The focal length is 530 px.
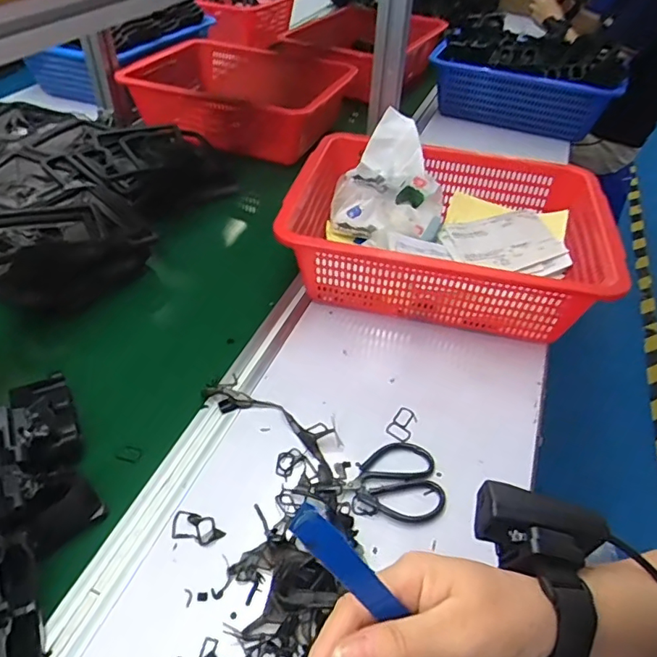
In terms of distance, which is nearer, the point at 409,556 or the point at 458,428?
the point at 409,556

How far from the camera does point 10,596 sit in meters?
0.388

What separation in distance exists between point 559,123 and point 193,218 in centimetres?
79.9

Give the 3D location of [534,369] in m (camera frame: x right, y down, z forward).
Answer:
(0.244, 0.049, 0.619)

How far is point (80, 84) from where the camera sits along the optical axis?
3.454 ft

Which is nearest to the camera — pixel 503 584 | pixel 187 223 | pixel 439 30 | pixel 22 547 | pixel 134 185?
pixel 503 584

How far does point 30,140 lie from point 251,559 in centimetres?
83.6

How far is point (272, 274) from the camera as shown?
3.644 ft

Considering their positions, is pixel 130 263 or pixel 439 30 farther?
pixel 439 30

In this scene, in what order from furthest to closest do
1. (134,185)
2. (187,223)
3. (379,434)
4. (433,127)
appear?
(433,127) > (187,223) > (134,185) > (379,434)

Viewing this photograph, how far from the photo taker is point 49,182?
83.9 centimetres

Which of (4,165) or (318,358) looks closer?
(318,358)

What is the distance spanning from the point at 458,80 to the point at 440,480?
2.974ft

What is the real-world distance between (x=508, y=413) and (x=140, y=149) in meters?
0.700

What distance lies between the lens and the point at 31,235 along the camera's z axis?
682 millimetres

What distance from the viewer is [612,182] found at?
1751mm

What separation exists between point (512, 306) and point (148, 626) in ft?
1.554

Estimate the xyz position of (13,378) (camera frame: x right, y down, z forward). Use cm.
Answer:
(-41.6, 6.6, 69.8)

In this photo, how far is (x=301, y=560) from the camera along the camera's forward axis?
42.7 centimetres

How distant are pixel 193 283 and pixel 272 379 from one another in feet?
2.152

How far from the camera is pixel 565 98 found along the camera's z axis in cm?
107.4

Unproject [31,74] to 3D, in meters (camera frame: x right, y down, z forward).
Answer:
(-0.598, -0.511, 1.075)

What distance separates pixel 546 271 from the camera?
69.9 centimetres
